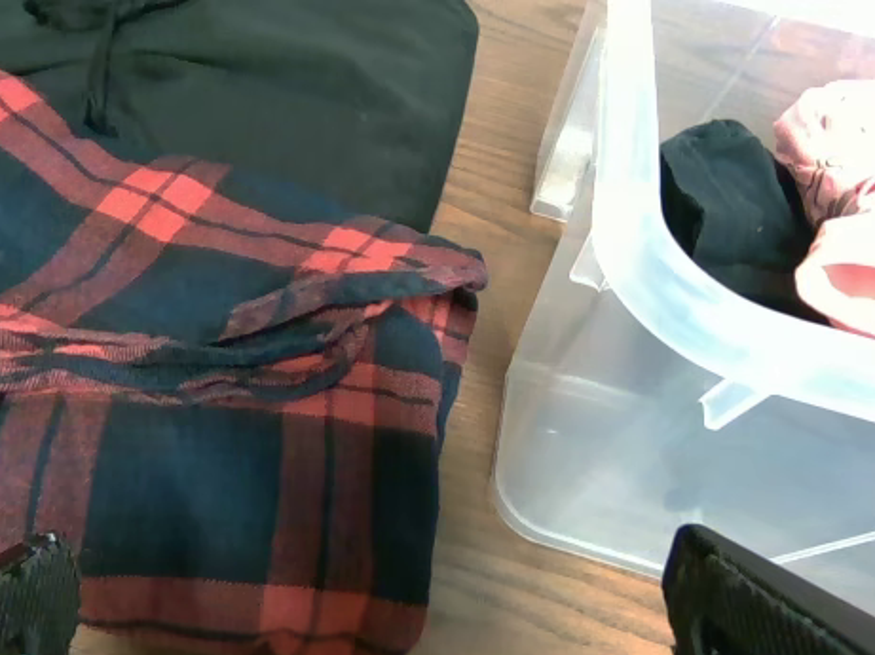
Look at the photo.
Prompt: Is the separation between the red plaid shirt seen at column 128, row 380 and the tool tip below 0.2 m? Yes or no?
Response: yes

